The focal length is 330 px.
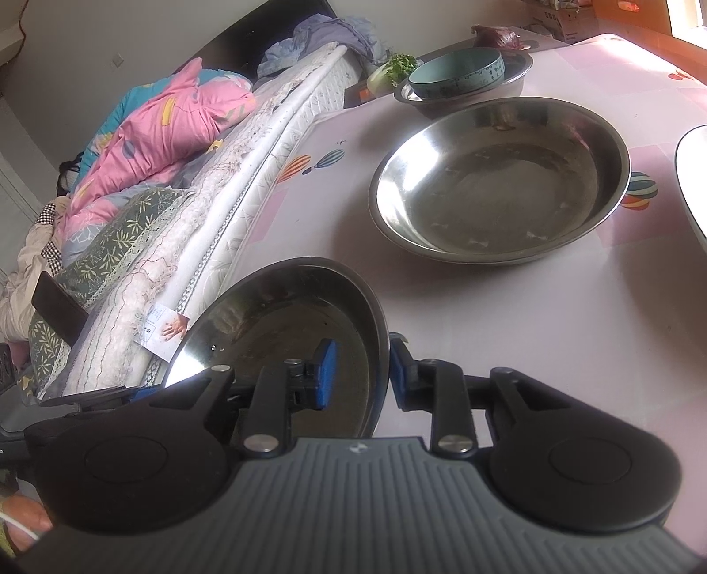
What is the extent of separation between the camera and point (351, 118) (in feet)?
1.64

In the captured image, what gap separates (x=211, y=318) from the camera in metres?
0.21

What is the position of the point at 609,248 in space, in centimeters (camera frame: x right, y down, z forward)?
(15.4, -1.4, 15.9)

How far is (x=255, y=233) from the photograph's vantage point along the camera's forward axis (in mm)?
388

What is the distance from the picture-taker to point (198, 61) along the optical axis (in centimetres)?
74.7

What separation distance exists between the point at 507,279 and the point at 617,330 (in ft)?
0.25

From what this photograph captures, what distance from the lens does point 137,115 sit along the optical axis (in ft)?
2.16

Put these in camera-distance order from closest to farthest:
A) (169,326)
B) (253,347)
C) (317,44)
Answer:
1. (253,347)
2. (169,326)
3. (317,44)

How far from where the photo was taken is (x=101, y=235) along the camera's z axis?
452mm

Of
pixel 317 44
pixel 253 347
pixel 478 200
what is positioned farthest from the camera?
pixel 317 44

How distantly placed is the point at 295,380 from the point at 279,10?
1998 mm

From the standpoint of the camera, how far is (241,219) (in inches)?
21.59

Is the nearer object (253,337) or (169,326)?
(253,337)

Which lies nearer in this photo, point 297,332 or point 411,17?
point 297,332

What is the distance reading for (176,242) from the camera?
0.39m

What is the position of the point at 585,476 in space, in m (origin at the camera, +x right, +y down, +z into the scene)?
(0.040, 0.036, 0.039)

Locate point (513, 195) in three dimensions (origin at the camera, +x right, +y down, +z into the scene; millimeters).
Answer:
(116, -56, 223)

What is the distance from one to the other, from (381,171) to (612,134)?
18.9 centimetres

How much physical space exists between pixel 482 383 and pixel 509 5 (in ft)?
6.58

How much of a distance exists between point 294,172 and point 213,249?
0.17 metres

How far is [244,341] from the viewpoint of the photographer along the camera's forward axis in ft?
0.68

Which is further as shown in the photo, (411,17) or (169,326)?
(411,17)

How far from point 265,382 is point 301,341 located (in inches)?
4.11
